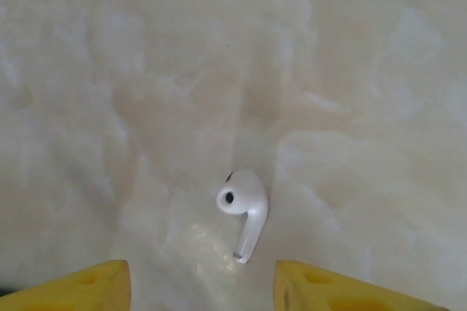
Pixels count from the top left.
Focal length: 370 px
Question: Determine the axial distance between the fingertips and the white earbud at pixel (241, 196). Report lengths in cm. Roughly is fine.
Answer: 4cm.

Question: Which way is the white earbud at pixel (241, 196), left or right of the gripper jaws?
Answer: Right.

